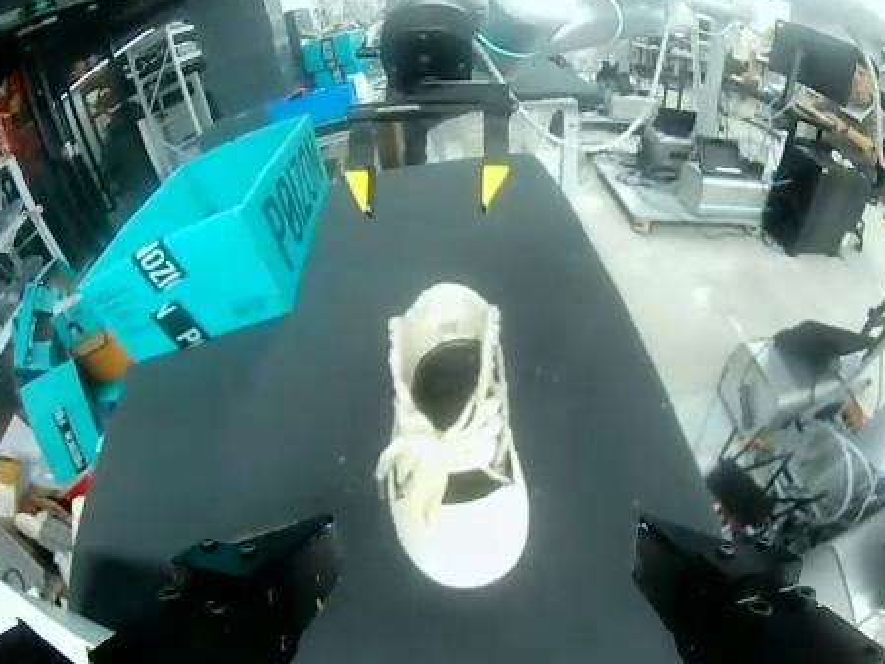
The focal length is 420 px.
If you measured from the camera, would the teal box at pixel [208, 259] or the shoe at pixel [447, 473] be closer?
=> Pretty sure it's the shoe.
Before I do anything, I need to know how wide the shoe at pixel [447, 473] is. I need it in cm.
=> My estimate is 7.9 centimetres.
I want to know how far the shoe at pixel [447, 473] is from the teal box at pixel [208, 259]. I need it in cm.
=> Roughly 36.1 centimetres.
